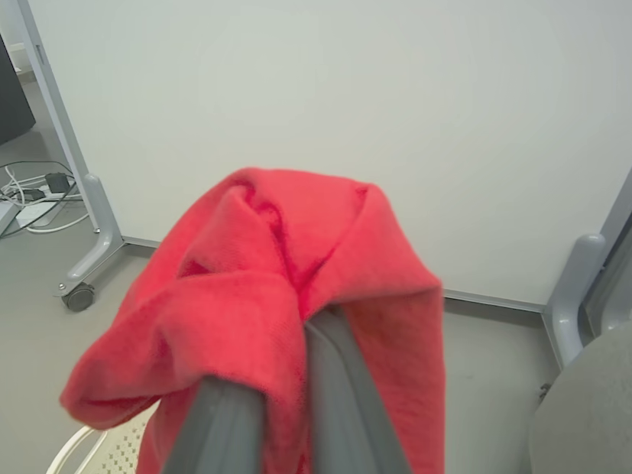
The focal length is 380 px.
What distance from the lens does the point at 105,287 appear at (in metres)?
0.830

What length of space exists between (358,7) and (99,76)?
1.527 feet

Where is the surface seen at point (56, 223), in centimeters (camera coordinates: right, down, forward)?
(-77.1, -4.0, 105.1)

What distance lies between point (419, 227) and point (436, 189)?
7.7cm

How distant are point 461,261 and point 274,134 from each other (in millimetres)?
392

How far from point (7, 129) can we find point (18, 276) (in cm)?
120.7

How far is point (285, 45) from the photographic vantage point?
0.534m

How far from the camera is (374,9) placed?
0.484 m

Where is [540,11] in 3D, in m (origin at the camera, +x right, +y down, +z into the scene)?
(0.265, -0.266, 0.445)

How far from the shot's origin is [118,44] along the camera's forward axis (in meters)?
0.592

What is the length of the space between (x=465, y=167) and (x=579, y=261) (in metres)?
0.247

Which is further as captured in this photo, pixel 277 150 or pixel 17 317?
pixel 17 317

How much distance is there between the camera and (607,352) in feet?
1.191

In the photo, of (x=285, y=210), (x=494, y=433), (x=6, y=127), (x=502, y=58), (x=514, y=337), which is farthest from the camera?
(x=6, y=127)

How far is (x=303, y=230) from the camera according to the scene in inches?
2.89

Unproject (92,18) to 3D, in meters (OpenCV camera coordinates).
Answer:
(-0.366, -0.359, 0.577)

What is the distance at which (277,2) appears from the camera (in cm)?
50.5

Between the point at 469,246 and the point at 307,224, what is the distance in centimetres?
63.1

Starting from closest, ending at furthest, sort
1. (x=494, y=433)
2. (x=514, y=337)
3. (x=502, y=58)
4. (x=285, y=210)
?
1. (x=285, y=210)
2. (x=502, y=58)
3. (x=494, y=433)
4. (x=514, y=337)

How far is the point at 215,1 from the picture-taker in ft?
1.709

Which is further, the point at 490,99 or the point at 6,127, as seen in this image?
the point at 6,127

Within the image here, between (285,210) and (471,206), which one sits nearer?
(285,210)

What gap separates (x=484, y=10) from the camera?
45.8 centimetres
